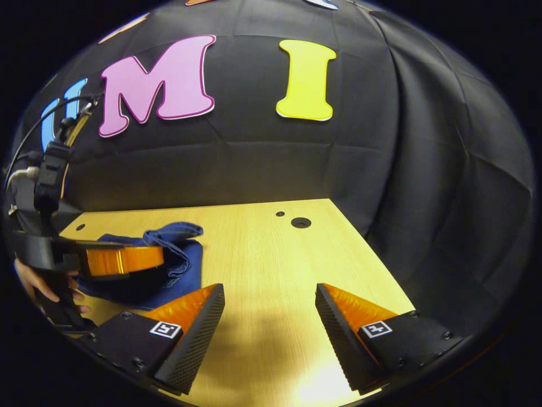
Prompt: Estimate how far the table at pixel x=266, y=243 lies from the surface at x=415, y=195 in the physical scene. Use a full sentence.
Response: As the crow flies, the surface at x=415, y=195 to the table at pixel x=266, y=243 is 0.484 m.

